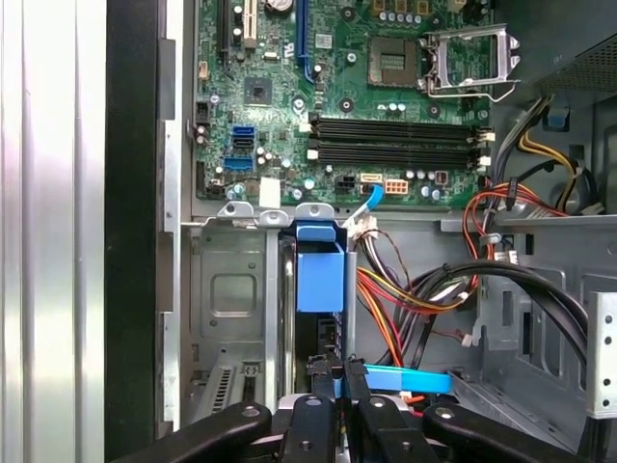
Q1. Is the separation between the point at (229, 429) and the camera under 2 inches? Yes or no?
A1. No.

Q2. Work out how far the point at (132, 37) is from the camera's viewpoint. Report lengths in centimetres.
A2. I'd estimate 14 centimetres.

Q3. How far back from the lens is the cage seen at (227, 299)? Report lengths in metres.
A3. It's 0.32 metres away.

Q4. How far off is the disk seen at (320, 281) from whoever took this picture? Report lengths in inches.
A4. Depth: 7 inches.

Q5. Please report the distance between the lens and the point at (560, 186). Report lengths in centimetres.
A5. That's 35 centimetres.

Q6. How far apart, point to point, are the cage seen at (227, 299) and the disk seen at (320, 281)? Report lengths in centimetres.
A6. Around 17 centimetres.

